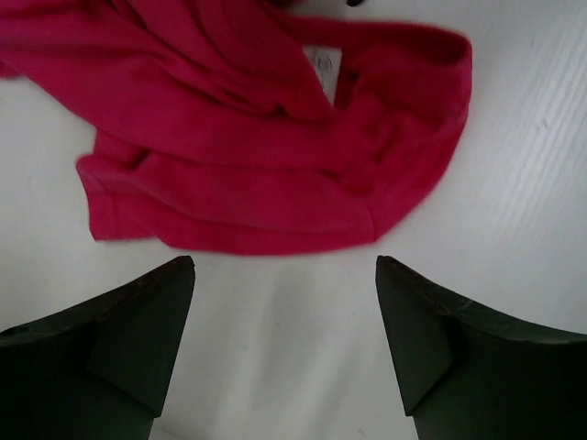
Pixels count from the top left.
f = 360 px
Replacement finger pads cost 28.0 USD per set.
Q: distance between the spot at pixel <257, 148> and the point at <257, 175>?

About 0.016 meters.

For this image, determine the depth of the spot at pixel <27, 20>.

About 0.228 meters.

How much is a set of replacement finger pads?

A set costs 28.0 USD.

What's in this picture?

A crumpled piece of red cloth lies on a white surface, with two black gripper fingers in the foreground.

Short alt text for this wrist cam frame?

Crumpled red fabric on white surface

distance camera the spot at pixel <257, 148>

About 0.216 meters.

Tell me the distance from the viewpoint to the point at <257, 175>.

About 0.219 meters.

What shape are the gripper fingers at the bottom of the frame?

They're angular and blocky, with straight edges.

